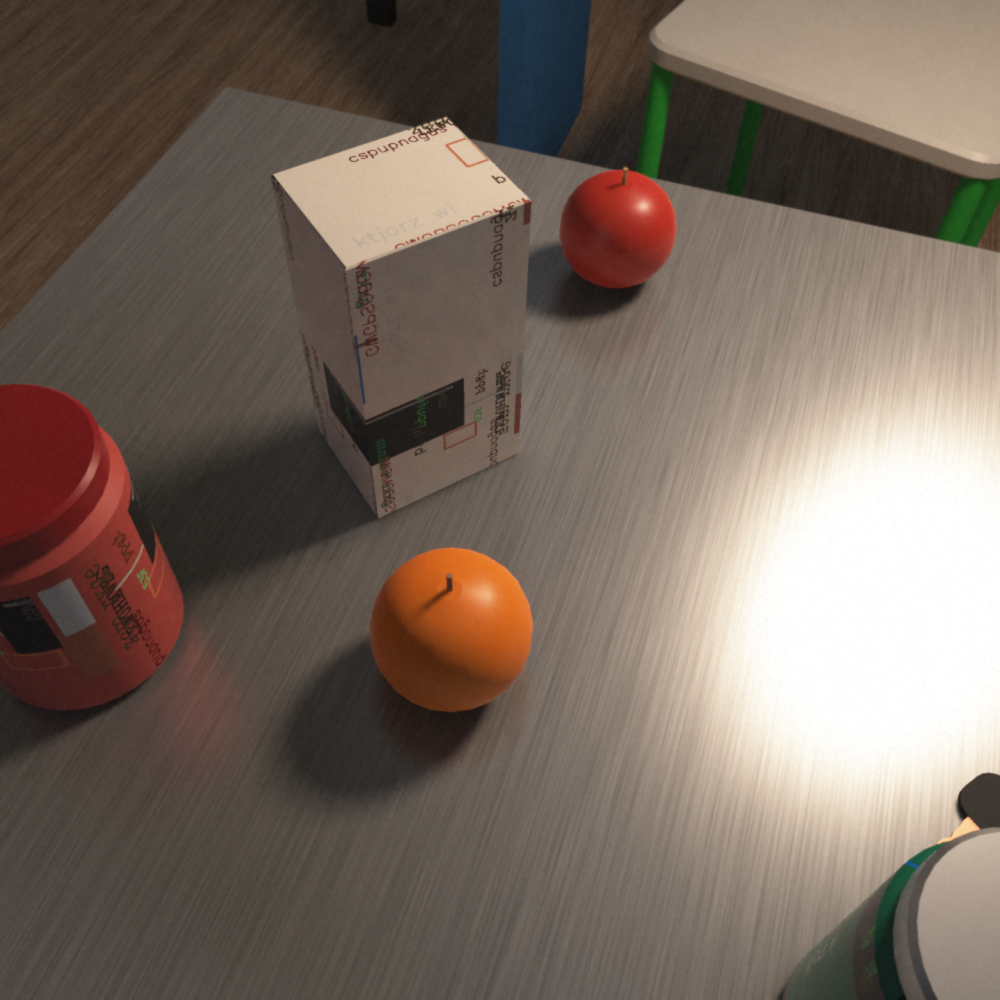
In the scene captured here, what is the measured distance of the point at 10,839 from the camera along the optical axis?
406 mm

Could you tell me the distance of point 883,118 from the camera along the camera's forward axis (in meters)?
1.083

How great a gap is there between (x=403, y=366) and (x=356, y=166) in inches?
3.31

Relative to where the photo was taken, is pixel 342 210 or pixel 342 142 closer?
pixel 342 210

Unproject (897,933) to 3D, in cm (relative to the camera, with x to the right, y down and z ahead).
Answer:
(10.7, 11.7, 27.1)

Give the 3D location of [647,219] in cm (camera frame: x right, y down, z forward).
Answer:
(8.3, -15.7, 56.5)

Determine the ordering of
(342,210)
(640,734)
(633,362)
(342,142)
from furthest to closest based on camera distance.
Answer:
(342,142) > (633,362) > (640,734) > (342,210)

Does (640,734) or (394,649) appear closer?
(394,649)

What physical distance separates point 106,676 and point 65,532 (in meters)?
0.089

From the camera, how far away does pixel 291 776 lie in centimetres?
42.4

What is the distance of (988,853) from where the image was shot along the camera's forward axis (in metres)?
0.275

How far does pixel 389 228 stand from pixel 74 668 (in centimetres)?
21.7

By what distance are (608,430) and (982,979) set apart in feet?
1.097

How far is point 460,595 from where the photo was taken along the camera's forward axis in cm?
40.4

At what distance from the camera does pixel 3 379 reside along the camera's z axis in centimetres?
55.7

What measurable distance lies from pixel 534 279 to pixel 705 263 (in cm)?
10.8

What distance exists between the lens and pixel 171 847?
0.405 m

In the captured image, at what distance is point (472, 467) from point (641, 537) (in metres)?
0.093

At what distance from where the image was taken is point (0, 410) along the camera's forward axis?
1.245ft

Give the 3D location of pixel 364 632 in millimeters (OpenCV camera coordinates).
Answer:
(-63, 61, 466)

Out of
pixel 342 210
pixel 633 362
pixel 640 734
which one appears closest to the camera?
pixel 342 210

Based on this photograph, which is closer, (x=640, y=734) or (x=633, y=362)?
(x=640, y=734)

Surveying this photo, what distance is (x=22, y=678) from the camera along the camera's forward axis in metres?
0.411
